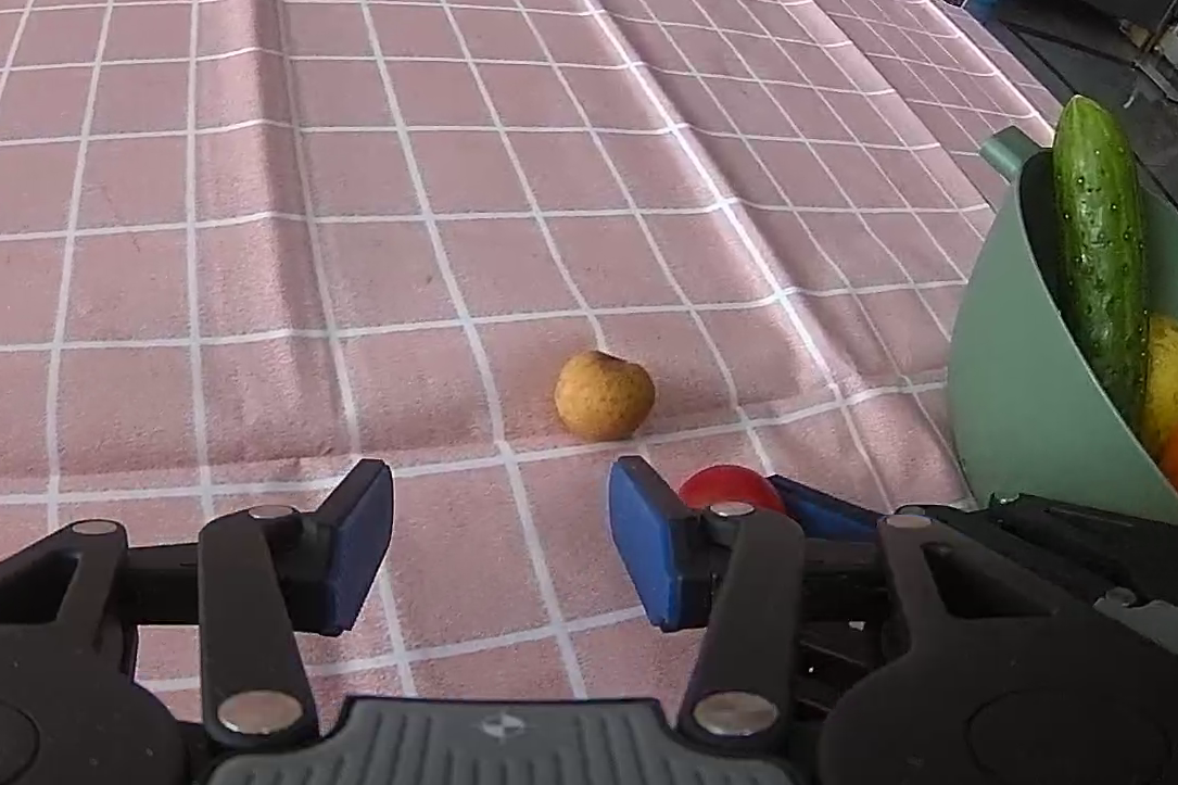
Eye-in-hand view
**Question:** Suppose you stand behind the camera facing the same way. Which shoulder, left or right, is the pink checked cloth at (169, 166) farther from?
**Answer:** right

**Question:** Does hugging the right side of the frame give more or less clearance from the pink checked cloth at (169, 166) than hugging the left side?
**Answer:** more

